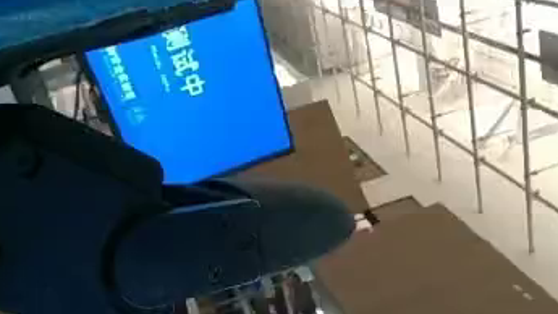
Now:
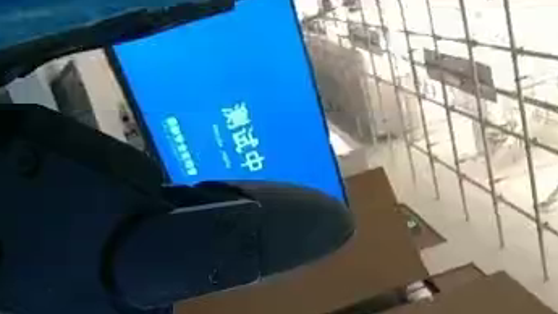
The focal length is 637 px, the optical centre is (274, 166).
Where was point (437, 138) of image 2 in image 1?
[382, 72]
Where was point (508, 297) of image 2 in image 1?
[444, 228]
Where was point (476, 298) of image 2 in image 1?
[413, 229]
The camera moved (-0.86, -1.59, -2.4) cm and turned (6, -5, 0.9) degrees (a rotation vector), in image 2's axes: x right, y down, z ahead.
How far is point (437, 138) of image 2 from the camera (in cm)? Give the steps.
Match in image 1: (382, 72)
Lens distortion: small
With the camera's turn undone = (382, 72) rotated by (-6, 5, -0.9) degrees = (438, 136)
Disparity in y = 136 - 138 = -2 px, too small to triangulate
Estimated depth: about 505.8 cm
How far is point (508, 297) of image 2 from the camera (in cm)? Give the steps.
Match in image 1: (444, 228)
Lens distortion: small
With the camera's turn undone = (444, 228) rotated by (-6, 5, -0.9) degrees = (510, 296)
Disparity in x = 510 - 508 = 2 px, too small to triangulate
Estimated depth: about 346.1 cm
